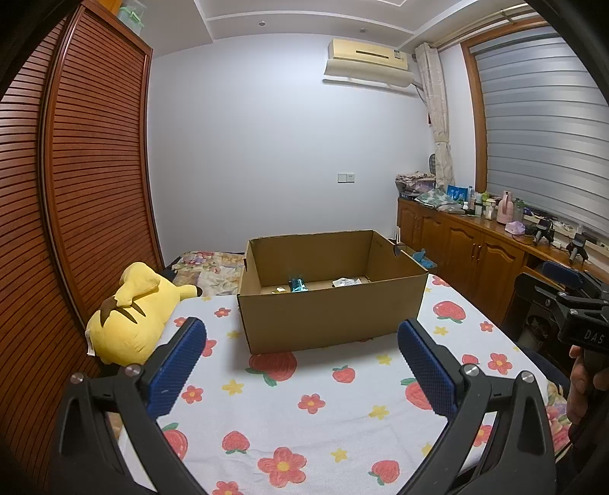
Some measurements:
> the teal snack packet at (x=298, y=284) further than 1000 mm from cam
No.
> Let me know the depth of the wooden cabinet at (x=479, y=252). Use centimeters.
122.3 cm.
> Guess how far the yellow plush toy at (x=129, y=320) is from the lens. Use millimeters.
488 mm.
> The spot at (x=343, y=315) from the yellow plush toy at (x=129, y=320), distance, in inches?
22.0 in.
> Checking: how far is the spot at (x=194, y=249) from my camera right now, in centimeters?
217.8 cm.
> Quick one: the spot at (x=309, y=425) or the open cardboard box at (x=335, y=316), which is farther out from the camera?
The open cardboard box at (x=335, y=316).
